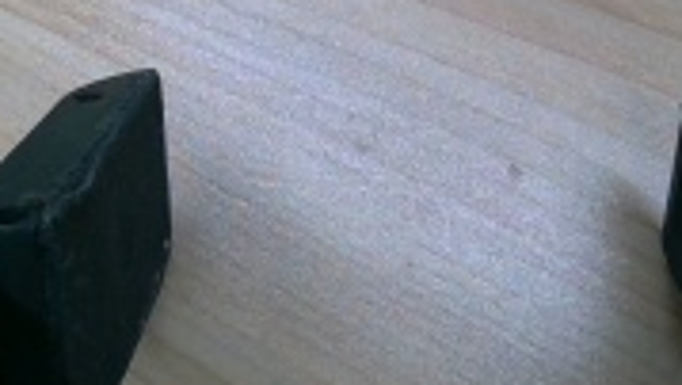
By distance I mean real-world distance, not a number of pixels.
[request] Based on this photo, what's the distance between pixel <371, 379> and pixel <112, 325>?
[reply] 1.4 inches
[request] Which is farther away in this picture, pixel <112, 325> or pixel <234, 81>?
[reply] Pixel <234, 81>
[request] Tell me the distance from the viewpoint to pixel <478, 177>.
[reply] 4.4 inches
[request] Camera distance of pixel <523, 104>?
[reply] 4.5 inches
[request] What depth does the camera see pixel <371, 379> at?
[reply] 4.0 inches
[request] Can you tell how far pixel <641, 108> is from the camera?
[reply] 4.5 inches
